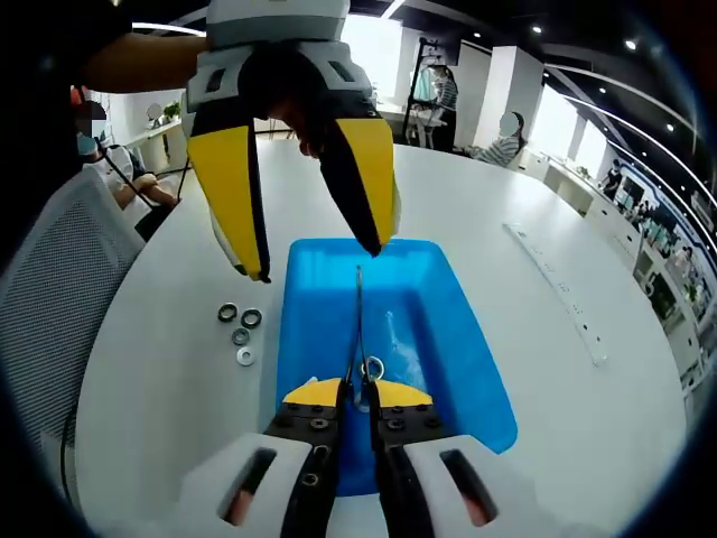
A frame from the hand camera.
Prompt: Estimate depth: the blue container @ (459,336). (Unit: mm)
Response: It's about 150 millimetres away.

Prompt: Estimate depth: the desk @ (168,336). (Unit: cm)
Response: I'd say 15.2 centimetres.

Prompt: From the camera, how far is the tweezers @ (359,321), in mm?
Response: I'd estimate 186 millimetres.

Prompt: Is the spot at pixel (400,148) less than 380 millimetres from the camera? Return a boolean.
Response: false

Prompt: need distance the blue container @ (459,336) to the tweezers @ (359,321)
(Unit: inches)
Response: Just about 3.1 inches.

